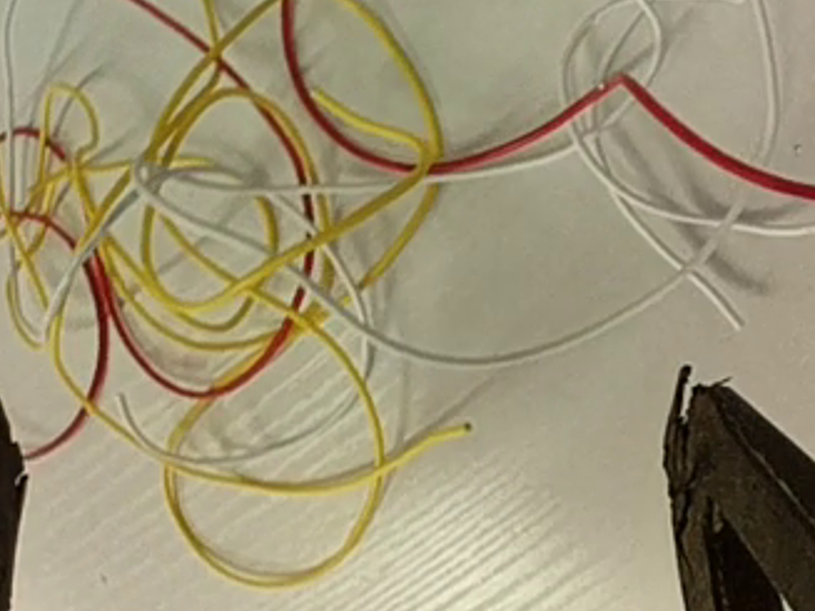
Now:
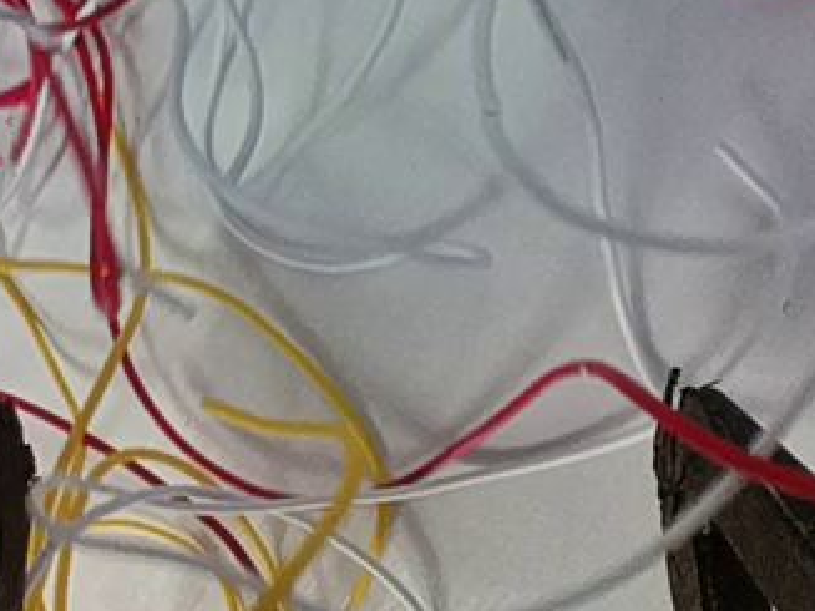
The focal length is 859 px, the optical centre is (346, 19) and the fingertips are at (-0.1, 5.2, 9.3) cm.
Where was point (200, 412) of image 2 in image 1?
[319, 80]
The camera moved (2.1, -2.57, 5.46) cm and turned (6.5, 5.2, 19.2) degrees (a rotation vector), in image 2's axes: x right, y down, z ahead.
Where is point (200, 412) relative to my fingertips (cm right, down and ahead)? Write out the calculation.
Match in image 1: (319, 80)
Lens distortion: too large to triangulate
Estimated depth ≈ 13.5 cm
Right of the camera ≈ -2.5 cm
Down from the camera ≈ 6.7 cm
From the fingertips = (right, down, depth) - fingertips = (-2.5, 6.7, 13.5) - (-0.1, 5.2, 9.3) = (-2.4, 1.5, 4.2) cm
Between the fingers? no
